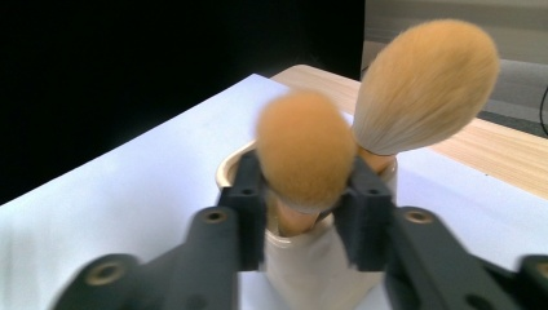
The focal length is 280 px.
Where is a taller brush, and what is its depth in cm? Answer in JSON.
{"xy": [428, 80], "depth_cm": 9.2}
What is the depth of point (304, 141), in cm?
8.7
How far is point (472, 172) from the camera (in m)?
0.249
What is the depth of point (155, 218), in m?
0.299
